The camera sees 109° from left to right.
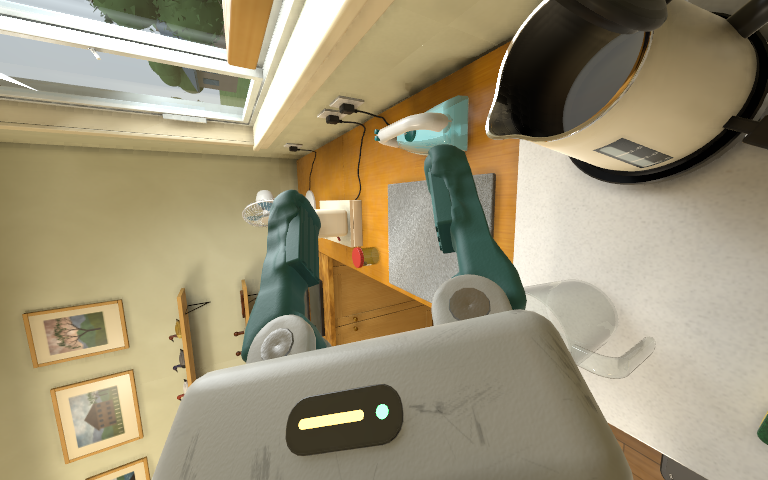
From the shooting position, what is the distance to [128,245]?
62.97 inches

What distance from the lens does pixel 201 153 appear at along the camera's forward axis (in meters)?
1.722

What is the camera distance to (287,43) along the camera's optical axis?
2.207ft

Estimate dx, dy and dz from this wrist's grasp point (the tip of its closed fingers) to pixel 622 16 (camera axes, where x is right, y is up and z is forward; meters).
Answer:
(0.121, 0.085, 0.011)

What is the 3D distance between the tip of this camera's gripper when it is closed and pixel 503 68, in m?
0.247

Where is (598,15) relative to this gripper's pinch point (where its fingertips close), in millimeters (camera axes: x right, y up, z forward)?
(113, 89, 16)

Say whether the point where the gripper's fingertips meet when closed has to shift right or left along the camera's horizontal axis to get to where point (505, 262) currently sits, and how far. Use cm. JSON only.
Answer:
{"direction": "right", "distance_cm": 3.8}

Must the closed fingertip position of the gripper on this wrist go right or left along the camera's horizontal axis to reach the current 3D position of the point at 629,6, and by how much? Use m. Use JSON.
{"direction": "right", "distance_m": 0.124}

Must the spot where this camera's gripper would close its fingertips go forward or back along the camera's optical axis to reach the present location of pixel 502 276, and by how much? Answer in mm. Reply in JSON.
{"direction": "back", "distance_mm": 52}

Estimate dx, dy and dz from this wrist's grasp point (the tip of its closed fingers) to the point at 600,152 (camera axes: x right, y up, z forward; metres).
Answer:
(0.213, 0.062, 0.142)

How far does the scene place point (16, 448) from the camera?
1.467 m

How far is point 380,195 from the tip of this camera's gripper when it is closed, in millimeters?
879

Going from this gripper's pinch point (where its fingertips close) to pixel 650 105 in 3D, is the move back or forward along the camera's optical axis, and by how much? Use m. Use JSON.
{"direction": "forward", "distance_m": 0.092}

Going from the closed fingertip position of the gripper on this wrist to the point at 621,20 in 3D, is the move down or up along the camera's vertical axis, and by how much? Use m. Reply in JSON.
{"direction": "up", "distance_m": 0.084}

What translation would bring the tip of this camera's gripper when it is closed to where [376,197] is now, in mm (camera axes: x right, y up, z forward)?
(-21, 134, 895)

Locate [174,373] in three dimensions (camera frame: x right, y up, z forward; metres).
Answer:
(-1.350, -0.860, 1.785)

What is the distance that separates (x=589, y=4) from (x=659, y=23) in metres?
0.050

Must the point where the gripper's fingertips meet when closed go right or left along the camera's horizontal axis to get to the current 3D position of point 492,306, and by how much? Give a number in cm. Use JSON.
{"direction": "right", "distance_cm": 3.2}

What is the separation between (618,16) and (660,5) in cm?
4.3
